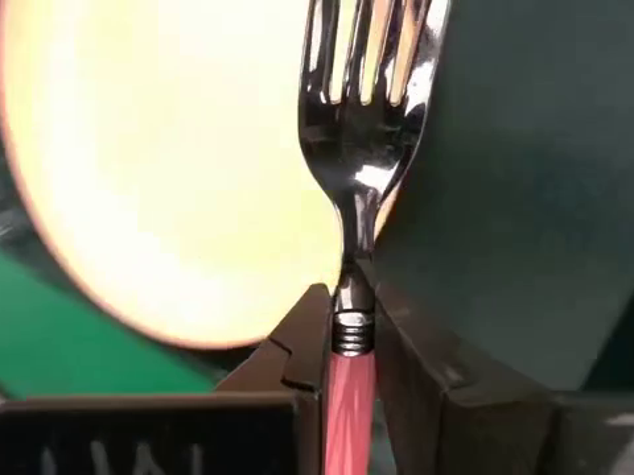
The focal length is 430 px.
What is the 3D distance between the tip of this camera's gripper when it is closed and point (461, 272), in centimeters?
10.6

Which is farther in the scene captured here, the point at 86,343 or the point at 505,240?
the point at 86,343

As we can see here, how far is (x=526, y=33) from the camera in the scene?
17.0cm

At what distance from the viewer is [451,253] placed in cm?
20.0

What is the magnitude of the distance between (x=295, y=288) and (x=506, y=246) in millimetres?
102

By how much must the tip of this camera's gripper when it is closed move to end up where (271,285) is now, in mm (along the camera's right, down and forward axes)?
(-35, 7, 119)

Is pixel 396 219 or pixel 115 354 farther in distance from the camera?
pixel 115 354

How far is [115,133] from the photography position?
258 mm

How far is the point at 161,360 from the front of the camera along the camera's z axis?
0.299 metres

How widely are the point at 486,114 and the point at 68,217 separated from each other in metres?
0.248

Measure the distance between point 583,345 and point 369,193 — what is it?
0.144 m

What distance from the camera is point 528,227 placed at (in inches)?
7.25

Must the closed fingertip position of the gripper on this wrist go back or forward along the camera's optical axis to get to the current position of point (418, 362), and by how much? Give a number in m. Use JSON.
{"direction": "back", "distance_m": 0.041}

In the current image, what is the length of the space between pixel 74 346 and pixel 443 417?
0.360 metres

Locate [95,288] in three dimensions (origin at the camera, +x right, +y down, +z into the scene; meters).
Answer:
(-0.140, 0.032, 0.273)

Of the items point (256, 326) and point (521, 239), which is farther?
point (256, 326)

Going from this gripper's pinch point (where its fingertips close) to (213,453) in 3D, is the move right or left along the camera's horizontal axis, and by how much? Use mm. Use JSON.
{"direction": "left", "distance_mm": 20}

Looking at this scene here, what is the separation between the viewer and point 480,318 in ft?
0.657

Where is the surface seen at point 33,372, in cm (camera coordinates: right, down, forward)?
(-24.7, 11.8, 37.7)

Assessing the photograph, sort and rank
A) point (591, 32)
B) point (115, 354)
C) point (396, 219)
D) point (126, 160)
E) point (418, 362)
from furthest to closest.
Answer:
point (115, 354), point (126, 160), point (396, 219), point (591, 32), point (418, 362)

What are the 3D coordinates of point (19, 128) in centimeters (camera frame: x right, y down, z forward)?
(-17.8, -6.5, 25.7)

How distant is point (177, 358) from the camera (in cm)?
29.2

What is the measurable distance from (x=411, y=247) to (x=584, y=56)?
0.104 metres

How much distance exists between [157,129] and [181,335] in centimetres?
12.1

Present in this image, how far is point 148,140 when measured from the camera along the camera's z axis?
0.820ft

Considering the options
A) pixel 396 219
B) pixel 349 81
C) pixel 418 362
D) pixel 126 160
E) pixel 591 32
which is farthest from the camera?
pixel 126 160

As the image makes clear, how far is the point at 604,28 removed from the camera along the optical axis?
0.159m
